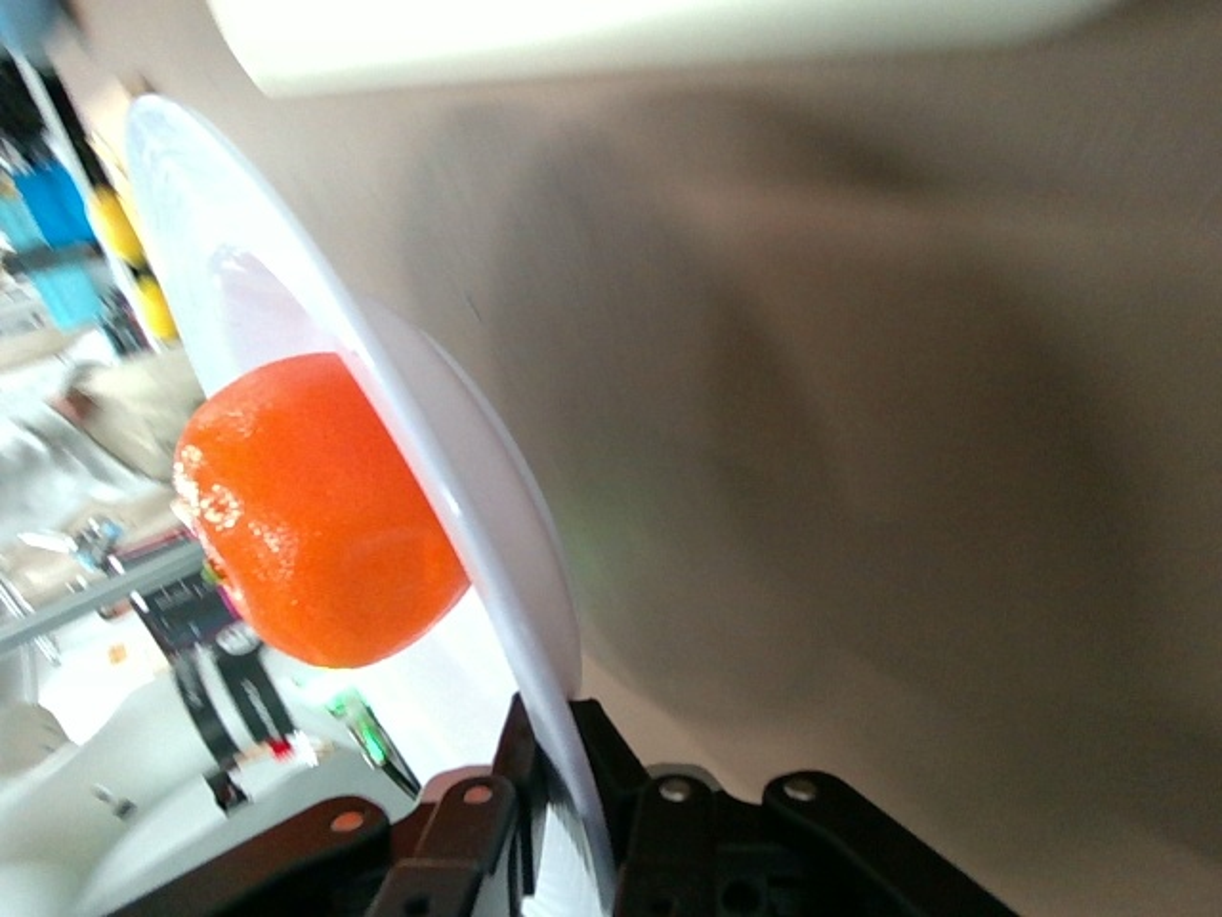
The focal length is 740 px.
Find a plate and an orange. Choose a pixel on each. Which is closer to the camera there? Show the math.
Plate: pixel (256, 297), depth ~ 19.4 cm
Orange: pixel (319, 533), depth ~ 15.3 cm
Comparison: 15.3 < 19.4
Closer to the camera: orange
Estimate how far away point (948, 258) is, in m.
0.126
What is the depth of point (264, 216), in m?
0.124
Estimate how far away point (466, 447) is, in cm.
13.1
